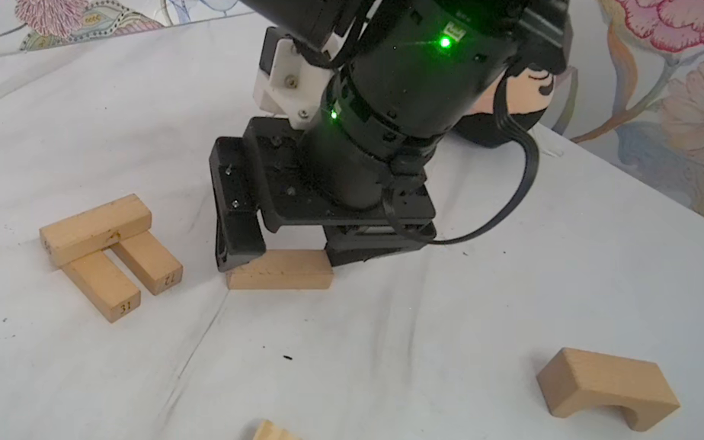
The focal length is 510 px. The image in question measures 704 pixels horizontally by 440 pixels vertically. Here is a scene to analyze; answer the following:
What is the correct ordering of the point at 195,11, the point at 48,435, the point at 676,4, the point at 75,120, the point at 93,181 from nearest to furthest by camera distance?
1. the point at 48,435
2. the point at 93,181
3. the point at 75,120
4. the point at 676,4
5. the point at 195,11

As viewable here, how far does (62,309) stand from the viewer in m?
0.293

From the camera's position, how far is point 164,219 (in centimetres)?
38.4

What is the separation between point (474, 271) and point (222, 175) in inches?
9.39

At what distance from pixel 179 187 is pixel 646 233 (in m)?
0.420

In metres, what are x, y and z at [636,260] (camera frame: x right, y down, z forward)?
(0.226, 0.036, 0.526)

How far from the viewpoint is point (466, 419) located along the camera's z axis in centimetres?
34.0

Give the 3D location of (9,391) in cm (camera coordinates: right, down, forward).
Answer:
(-18.9, 8.9, 24.2)

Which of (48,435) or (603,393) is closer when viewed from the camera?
(48,435)

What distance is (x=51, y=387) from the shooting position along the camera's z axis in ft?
0.833

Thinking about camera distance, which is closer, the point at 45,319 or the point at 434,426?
the point at 45,319

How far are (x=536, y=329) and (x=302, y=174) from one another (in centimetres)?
22.6

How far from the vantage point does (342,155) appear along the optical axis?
0.266 meters

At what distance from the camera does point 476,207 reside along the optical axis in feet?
1.710

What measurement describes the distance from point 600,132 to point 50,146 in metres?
0.624

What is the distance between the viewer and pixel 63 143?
1.361 feet

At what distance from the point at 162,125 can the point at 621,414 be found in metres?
0.411

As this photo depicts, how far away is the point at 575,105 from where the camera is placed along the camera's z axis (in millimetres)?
739

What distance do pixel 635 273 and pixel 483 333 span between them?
0.175 metres

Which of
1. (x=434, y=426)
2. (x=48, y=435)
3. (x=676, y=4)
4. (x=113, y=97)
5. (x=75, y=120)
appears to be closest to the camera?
(x=48, y=435)

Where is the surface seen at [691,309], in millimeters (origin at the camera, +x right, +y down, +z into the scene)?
(250, 70, 494)

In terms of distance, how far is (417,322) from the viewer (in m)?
0.388

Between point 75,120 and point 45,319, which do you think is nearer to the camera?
point 45,319
